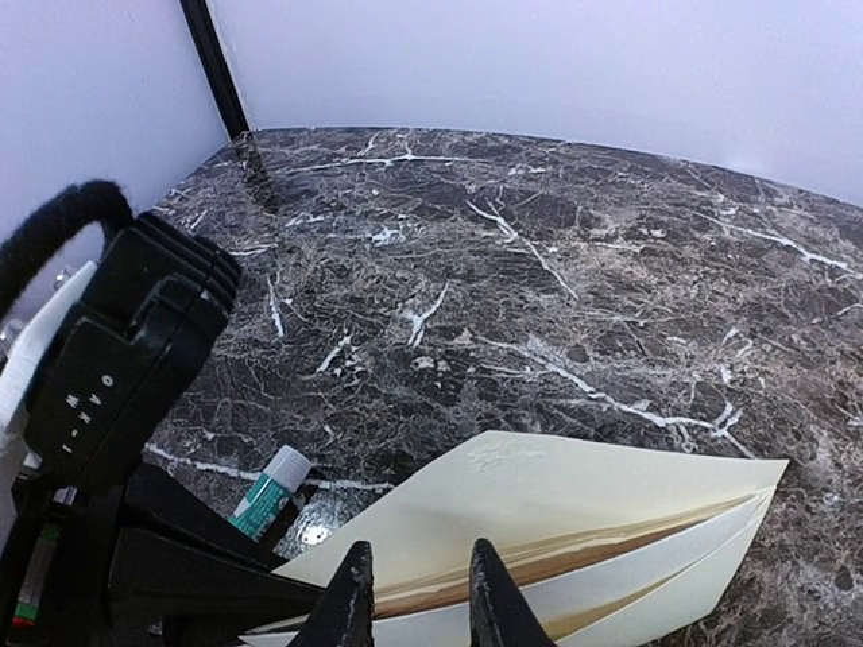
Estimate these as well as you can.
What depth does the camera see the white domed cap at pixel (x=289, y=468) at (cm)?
~27 centimetres.
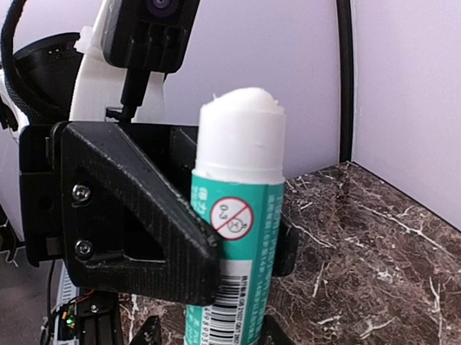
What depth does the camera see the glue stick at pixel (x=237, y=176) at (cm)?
~6 centimetres.
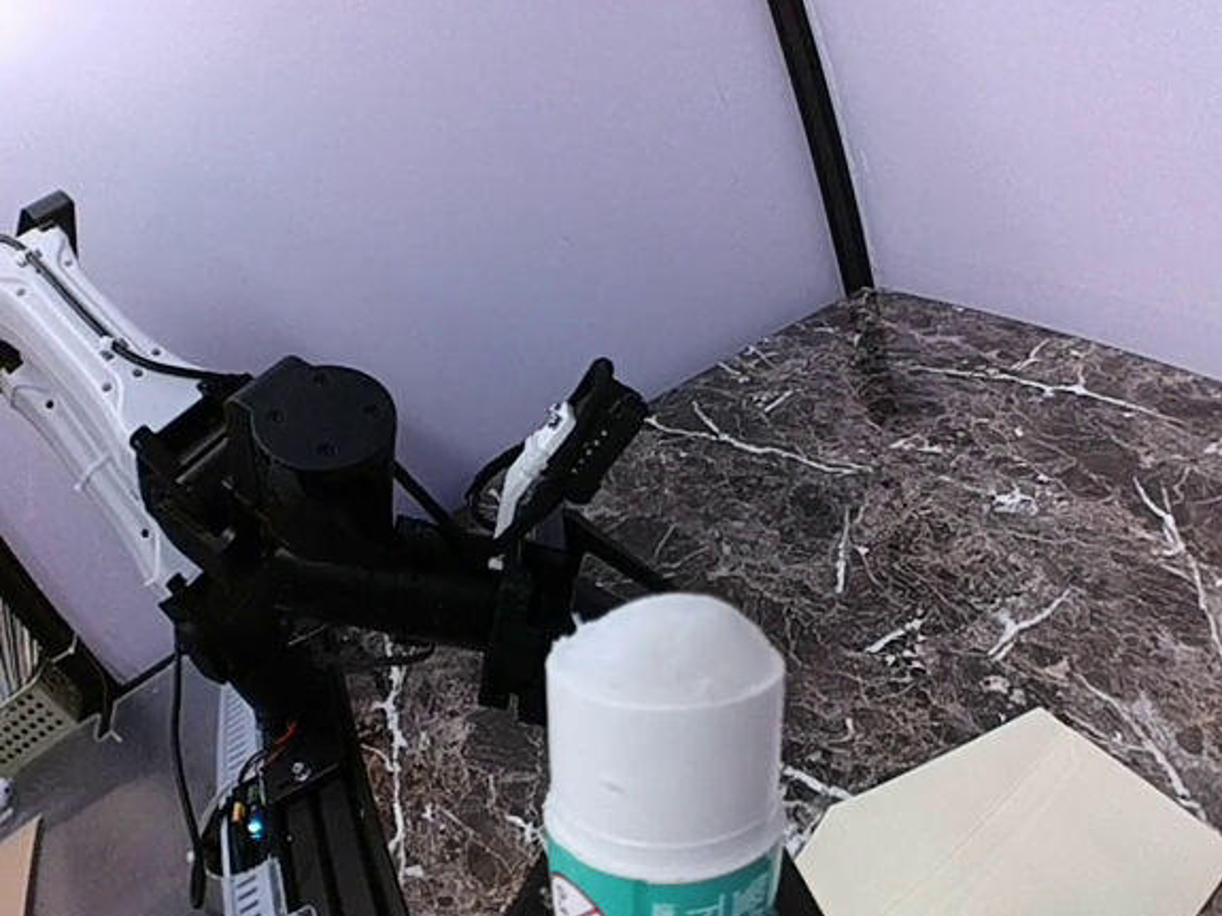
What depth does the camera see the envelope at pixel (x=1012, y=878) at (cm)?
~26 centimetres.
